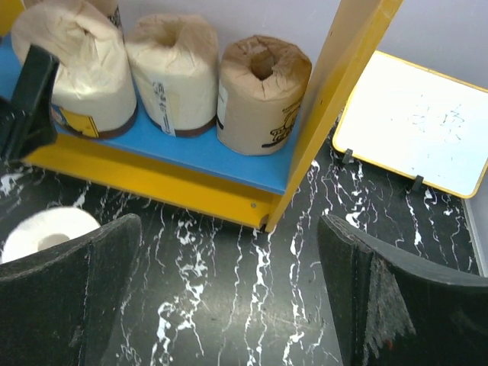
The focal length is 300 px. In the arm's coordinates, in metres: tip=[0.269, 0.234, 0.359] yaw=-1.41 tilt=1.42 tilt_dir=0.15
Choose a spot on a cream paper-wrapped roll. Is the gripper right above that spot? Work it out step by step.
Cream paper-wrapped roll: pixel (94, 94)
Spot straight below the gripper: (216, 316)
Offset right in the picture ≈ -0.135 m
Offset up in the picture ≈ 0.176 m
Picture right, in the arm's axes = (cos(yaw), sin(yaw)) = (cos(-1.41), sin(-1.41)) = (0.160, -0.987)
Picture up, in the arm's axes = (-sin(yaw), cos(yaw)) = (0.987, 0.160)
Move = offset right · picture right + offset up · picture up = -0.135 · (0.160, -0.987) + 0.176 · (0.987, 0.160) = (0.152, 0.161) m
New position = tip + move = (0.269, 0.234) + (0.152, 0.161) = (0.421, 0.395) m
Length of the move = √(0.152² + 0.161²) = 0.221 m
Lined up (within 0.02 m)? 0.221 ≥ 0.02, so no
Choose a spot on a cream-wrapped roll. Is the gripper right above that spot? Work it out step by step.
Cream-wrapped roll: pixel (264, 70)
Spot straight below the gripper: (216, 316)
Offset right in the picture ≈ 0.044 m
Offset up in the picture ≈ 0.231 m
Picture right, in the arm's axes = (cos(yaw), sin(yaw)) = (cos(-1.41), sin(-1.41)) = (0.160, -0.987)
Picture up, in the arm's axes = (-sin(yaw), cos(yaw)) = (0.987, 0.160)
Move = offset right · picture right + offset up · picture up = 0.044 · (0.160, -0.987) + 0.231 · (0.987, 0.160) = (0.235, -0.006) m
New position = tip + move = (0.269, 0.234) + (0.235, -0.006) = (0.504, 0.228) m
Length of the move = √(0.235² + (-0.006)²) = 0.235 m
Lined up (within 0.02 m)? 0.235 ≥ 0.02, so no
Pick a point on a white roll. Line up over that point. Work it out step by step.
White roll: pixel (53, 226)
Spot straight below the gripper: (216, 316)
Offset right in the picture ≈ -0.209 m
Offset up in the picture ≈ 0.090 m
Picture right, in the arm's axes = (cos(yaw), sin(yaw)) = (cos(-1.41), sin(-1.41)) = (0.160, -0.987)
Picture up, in the arm's axes = (-sin(yaw), cos(yaw)) = (0.987, 0.160)
Move = offset right · picture right + offset up · picture up = -0.209 · (0.160, -0.987) + 0.090 · (0.987, 0.160) = (0.055, 0.221) m
New position = tip + move = (0.269, 0.234) + (0.055, 0.221) = (0.324, 0.455) m
Length of the move = √(0.055² + 0.221²) = 0.228 m
Lined up to begin with (within 0.02 m)? 0.228 ≥ 0.02, so no
